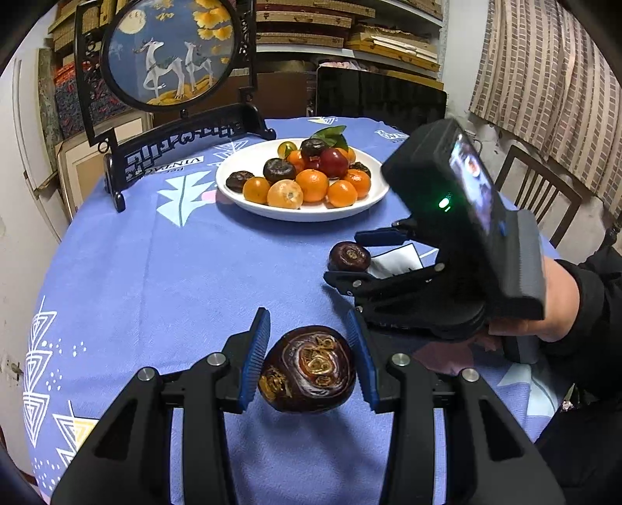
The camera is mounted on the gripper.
sensor-to-black stand seen at (243, 121) distance = 0.514 m
large dark brown fruit visible = Yes
depth to the spot at pixel (202, 157) = 0.445 m
farther of the dark screen seen at (381, 101) and the spot at pixel (140, 149) = The dark screen seen at (381, 101)
more distant: the spot at pixel (238, 129) or the spot at pixel (269, 183) = The spot at pixel (238, 129)
